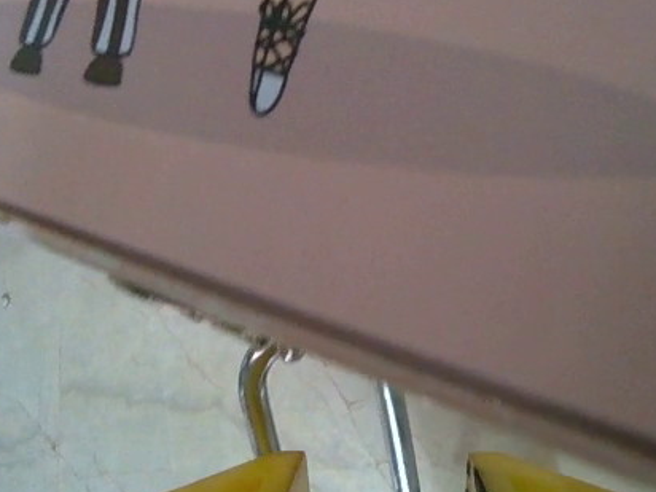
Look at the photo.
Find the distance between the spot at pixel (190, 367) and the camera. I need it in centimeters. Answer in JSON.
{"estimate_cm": 17.6}
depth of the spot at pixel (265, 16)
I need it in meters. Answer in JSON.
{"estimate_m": 0.061}
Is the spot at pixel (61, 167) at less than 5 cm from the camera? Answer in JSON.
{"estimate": false}
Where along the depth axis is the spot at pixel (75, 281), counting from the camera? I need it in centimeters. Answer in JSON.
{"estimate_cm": 20.5}
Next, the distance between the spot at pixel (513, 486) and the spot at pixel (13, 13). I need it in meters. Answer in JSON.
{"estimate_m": 0.088}
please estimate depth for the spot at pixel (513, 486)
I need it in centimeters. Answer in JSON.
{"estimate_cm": 7.6}
